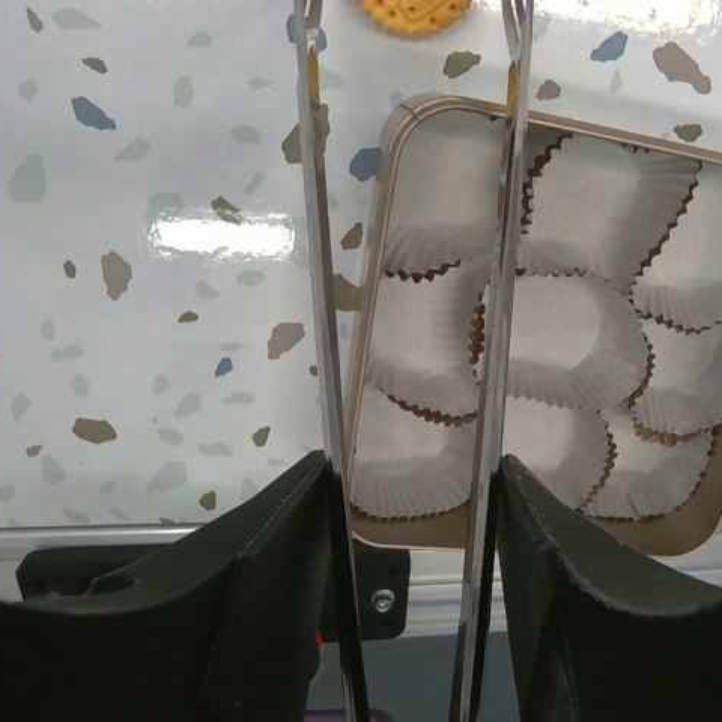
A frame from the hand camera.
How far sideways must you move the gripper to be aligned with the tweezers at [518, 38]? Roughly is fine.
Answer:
The side-to-side move that centers the gripper on the tweezers at [518, 38] is 4 centimetres right.
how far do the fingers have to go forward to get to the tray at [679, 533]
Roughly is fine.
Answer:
The axial distance from the jaws to the tray at [679, 533] is 5 centimetres.
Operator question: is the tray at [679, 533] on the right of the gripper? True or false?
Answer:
true
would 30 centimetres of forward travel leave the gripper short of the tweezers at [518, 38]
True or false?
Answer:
false
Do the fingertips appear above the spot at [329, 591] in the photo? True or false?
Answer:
True.
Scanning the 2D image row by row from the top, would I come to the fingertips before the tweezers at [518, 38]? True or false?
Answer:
False.
